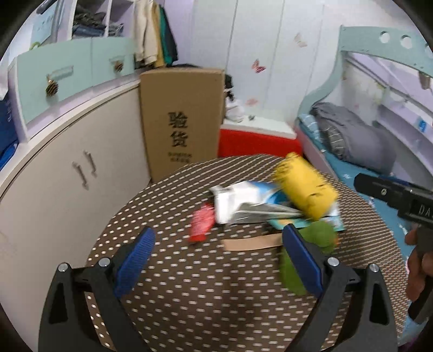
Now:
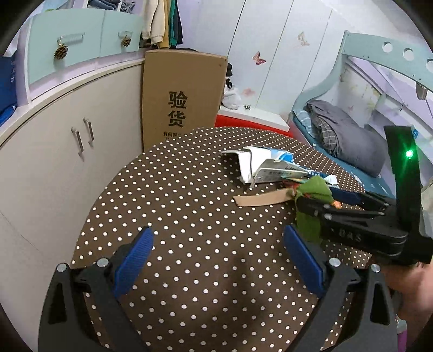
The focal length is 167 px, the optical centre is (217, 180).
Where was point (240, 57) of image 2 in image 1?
[239, 67]
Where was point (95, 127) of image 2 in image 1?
[98, 156]
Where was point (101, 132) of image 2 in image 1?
[104, 161]
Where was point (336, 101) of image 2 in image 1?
[341, 100]
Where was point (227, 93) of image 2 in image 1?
[230, 106]
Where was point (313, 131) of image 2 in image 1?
[321, 136]
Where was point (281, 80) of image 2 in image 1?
[283, 86]
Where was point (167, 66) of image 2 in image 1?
[164, 87]
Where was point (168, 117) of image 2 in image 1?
[170, 138]
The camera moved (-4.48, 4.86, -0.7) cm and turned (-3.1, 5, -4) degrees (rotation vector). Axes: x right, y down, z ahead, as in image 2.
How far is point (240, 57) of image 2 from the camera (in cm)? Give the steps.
Match in image 1: (239, 67)
Lens distortion: too large to triangulate
Estimated depth ≈ 117.8 cm
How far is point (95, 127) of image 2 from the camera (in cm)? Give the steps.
Match in image 1: (98, 156)
Lens distortion: too large to triangulate
Estimated depth ≈ 48.3 cm
